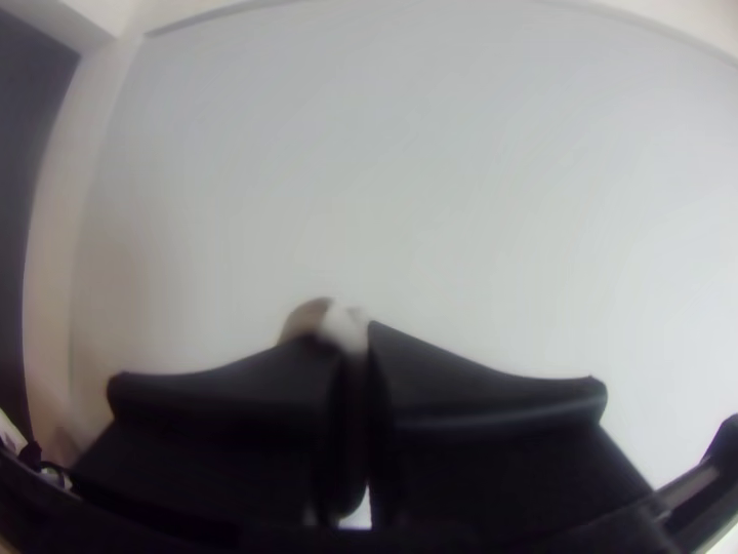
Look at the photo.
Between pixel 541,79 and pixel 118,218, the object deeper in the scene is pixel 118,218.
The distance between the lens and pixel 180,168 is 26.3 inches.
The estimated distance from pixel 589,75 to pixel 118,218 is 43.2 inches.
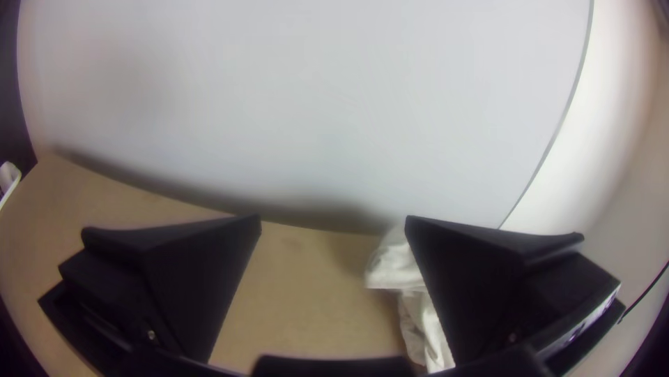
Between pixel 173,176 and pixel 444,10, the object deeper in the scene is pixel 173,176.
The distance between the lens and pixel 327,99 is 16.4 inches.
The estimated distance from pixel 327,99 to pixel 300,31 is 5.1 inches.
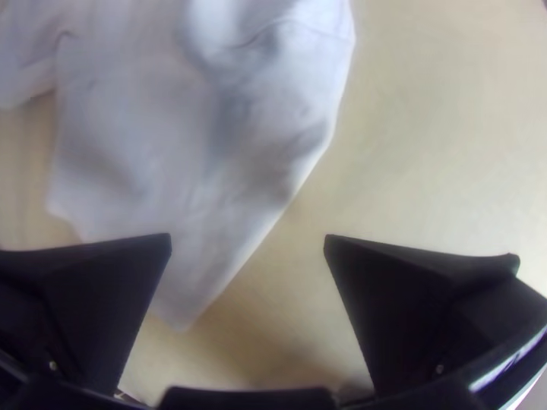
The distance between the lens and pixel 384,106 is 4.8 inches.
The estimated distance from pixel 314,369 to pixel 295,156 is 5.3 inches.
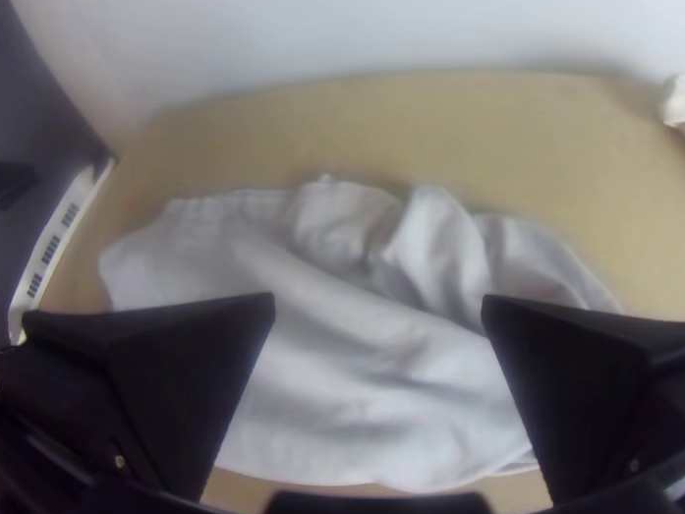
The distance between the lens and pixel 364,477 is 7.4 inches.
The estimated distance from pixel 659,135 to pixel 260,232 is 18.0 inches.
